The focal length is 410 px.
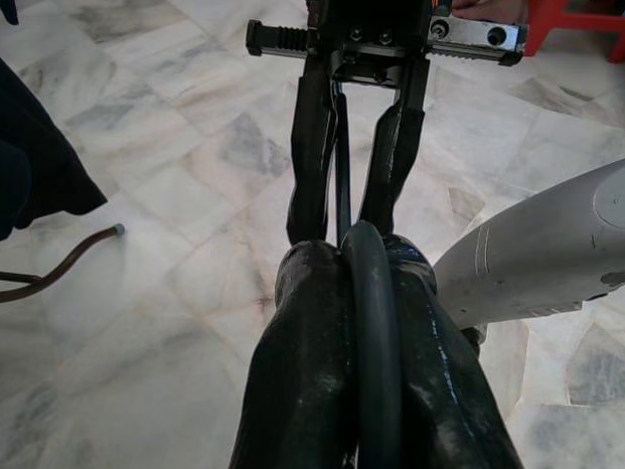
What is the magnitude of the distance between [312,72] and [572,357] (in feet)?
3.02

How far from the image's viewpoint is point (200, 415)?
2.756ft

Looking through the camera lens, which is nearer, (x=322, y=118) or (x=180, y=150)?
(x=322, y=118)

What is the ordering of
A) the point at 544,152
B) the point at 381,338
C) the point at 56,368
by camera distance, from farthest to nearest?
1. the point at 544,152
2. the point at 56,368
3. the point at 381,338

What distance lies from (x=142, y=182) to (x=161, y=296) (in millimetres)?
345

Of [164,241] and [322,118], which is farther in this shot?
[164,241]

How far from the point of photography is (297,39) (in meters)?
0.18

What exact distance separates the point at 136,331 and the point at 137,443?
229mm

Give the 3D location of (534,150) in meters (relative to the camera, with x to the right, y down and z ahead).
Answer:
(0.603, -0.228, 1.094)

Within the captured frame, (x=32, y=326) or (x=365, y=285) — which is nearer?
(x=365, y=285)

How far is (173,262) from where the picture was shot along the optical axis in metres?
0.99

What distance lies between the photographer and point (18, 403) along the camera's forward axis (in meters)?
0.89

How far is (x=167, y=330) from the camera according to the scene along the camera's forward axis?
918 millimetres

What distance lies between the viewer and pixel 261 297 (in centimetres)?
93.0

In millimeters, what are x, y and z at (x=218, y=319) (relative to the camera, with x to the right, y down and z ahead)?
(-209, 190, 917)

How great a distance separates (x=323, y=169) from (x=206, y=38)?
4.636 feet

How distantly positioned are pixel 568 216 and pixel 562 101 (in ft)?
3.66

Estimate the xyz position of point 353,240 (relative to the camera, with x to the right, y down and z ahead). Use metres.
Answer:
(0.008, 0.001, 0.075)

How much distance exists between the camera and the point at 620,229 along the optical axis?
242mm

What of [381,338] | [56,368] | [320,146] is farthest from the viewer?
[56,368]

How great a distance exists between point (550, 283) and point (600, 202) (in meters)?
0.07

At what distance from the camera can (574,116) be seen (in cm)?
113.7

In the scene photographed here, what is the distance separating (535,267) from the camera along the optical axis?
296 mm
